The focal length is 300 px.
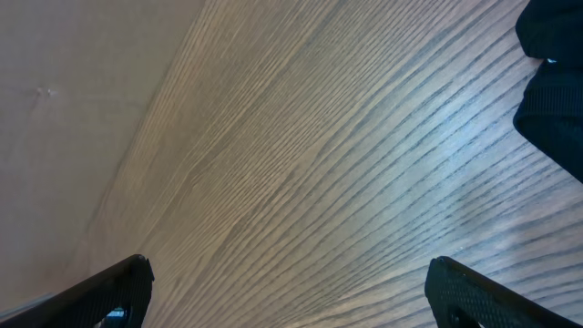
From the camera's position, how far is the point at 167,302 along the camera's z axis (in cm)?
45.0

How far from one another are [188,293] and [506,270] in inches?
14.84

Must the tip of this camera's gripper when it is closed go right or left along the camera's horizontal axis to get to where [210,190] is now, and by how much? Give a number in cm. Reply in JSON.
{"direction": "left", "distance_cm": 9.8}

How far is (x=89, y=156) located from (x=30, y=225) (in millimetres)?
215

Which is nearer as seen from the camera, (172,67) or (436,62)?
(436,62)

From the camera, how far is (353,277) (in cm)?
24.9

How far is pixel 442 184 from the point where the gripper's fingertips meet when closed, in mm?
154

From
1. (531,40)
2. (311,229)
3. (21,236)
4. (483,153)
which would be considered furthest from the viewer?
(21,236)

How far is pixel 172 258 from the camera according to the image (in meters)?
0.435

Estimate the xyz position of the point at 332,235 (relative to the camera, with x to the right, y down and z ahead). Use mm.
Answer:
(38, 65, 262)

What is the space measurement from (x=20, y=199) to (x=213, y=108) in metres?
0.399

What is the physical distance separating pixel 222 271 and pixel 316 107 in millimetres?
231

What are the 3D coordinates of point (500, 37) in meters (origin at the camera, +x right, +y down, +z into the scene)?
(0.131, -0.077, 0.181)

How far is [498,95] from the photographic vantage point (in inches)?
7.19

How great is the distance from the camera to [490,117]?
0.609 feet

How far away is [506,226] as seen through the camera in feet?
0.596

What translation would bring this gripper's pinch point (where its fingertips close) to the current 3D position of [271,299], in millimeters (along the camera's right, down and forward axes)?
(-19, 110, 216)

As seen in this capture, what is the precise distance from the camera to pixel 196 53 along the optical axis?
384mm

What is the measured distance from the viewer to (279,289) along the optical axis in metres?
0.303

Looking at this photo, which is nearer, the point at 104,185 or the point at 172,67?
the point at 172,67

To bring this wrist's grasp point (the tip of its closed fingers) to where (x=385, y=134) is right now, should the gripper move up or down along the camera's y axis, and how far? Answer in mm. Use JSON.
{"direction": "up", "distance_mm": 57}

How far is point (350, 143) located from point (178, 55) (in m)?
0.296

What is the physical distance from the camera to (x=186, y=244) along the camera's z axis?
41.1cm

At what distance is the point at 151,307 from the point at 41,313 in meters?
0.504

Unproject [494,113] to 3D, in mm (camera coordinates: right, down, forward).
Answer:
(129, -31, 184)

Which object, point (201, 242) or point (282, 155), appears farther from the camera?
point (201, 242)

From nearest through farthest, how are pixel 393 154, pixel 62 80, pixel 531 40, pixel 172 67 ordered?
1. pixel 531 40
2. pixel 393 154
3. pixel 62 80
4. pixel 172 67
